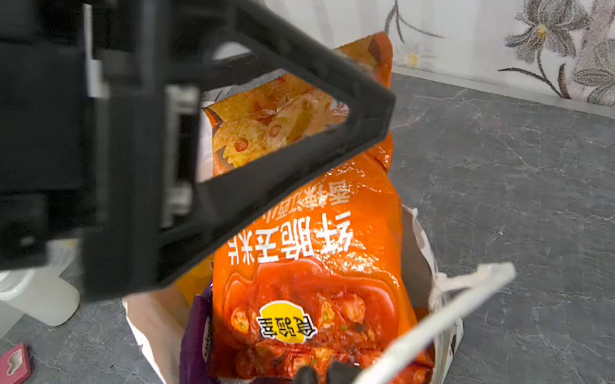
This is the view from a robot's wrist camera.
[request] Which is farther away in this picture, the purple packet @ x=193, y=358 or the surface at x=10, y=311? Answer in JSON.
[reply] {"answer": "surface at x=10, y=311"}
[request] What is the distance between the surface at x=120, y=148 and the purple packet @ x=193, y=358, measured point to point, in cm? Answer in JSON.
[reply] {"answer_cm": 16}
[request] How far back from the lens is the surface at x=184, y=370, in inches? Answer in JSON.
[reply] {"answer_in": 8}
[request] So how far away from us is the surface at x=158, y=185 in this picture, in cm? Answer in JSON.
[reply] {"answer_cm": 8}
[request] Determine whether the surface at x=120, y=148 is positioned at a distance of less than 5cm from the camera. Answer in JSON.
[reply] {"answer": false}
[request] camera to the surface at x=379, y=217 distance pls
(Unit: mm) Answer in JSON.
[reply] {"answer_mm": 165}
